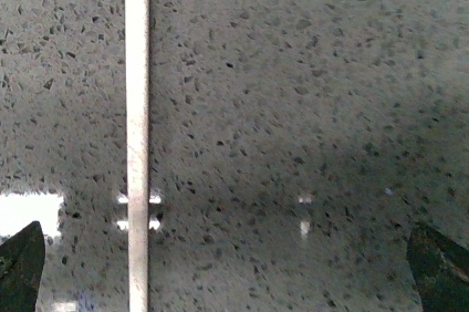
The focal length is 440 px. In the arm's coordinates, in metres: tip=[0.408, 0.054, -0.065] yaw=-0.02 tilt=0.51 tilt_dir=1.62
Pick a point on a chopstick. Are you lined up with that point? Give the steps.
Chopstick: pixel (136, 85)
Going straight down, the gripper lands at: (211, 205)
Error right in the picture: about -0.024 m
Error up in the picture: about 0.037 m
Picture right, in the arm's axes = (cos(yaw), sin(yaw)) = (cos(-0.02), sin(-0.02)) = (1.000, -0.020)
Picture up, in the arm's axes = (-sin(yaw), cos(yaw)) = (0.020, 1.000)
Move = error right * picture right + error up * picture up = -0.024 * (1.000, -0.020) + 0.037 * (0.020, 1.000) = (-0.023, 0.037) m
New position = tip + move = (0.408, 0.054) + (-0.023, 0.037) = (0.385, 0.091) m
Length of the move = sqrt((-0.023)^2 + 0.037^2) = 0.044 m
Lined up (within 0.02 m)? 0.044 >= 0.02, so no
